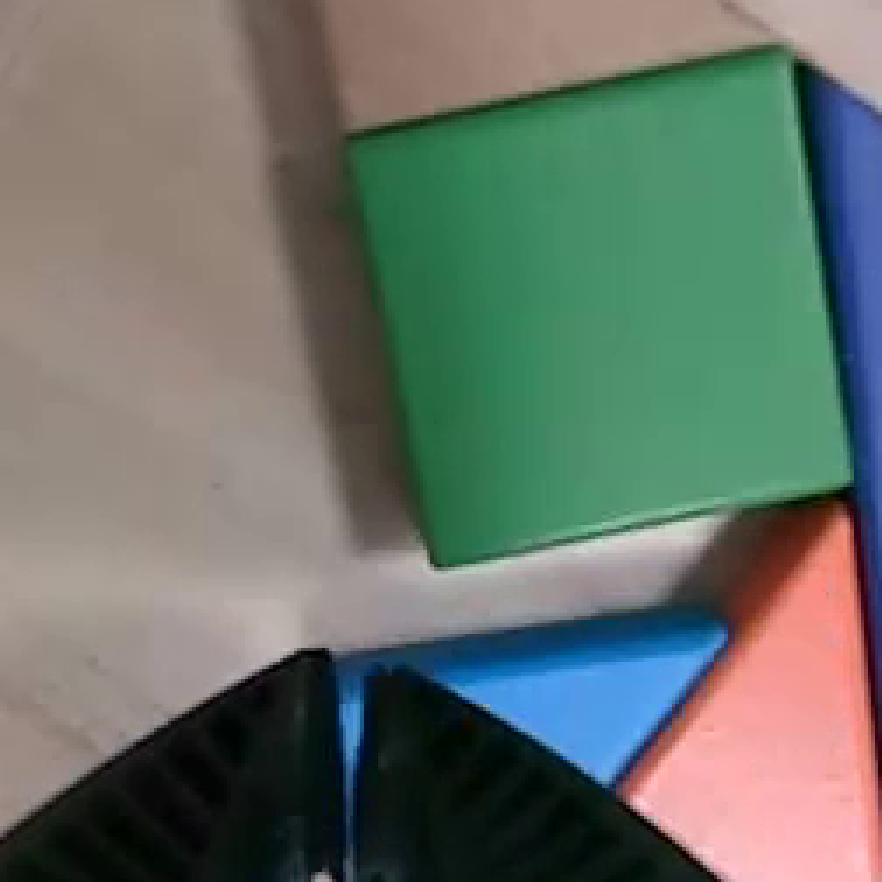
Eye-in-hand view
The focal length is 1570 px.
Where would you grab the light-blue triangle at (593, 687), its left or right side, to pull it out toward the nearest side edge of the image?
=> right
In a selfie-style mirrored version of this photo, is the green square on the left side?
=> yes
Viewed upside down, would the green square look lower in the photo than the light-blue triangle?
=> yes
